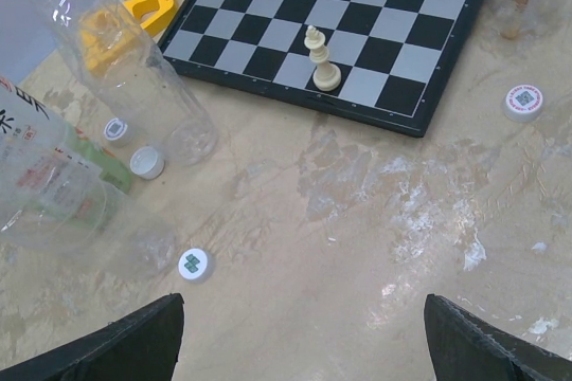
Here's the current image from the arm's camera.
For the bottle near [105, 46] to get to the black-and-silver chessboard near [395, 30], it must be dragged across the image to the right.
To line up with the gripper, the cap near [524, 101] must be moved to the left in this image.
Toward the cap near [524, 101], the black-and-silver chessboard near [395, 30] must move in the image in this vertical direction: down.
